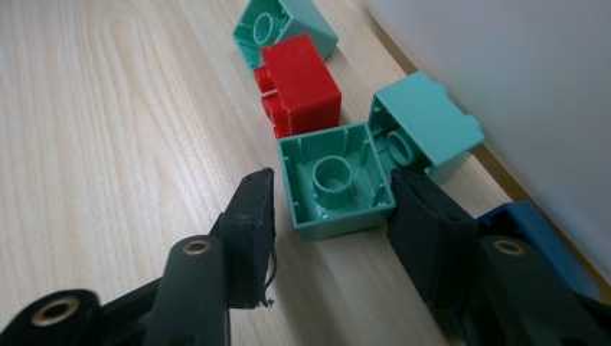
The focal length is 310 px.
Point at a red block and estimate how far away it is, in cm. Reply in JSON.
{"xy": [301, 95], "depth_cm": 10.3}
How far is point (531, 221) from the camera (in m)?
0.09
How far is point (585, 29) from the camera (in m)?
0.07
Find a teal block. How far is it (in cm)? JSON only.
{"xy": [274, 20], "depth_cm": 13.0}
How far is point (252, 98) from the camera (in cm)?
14.2
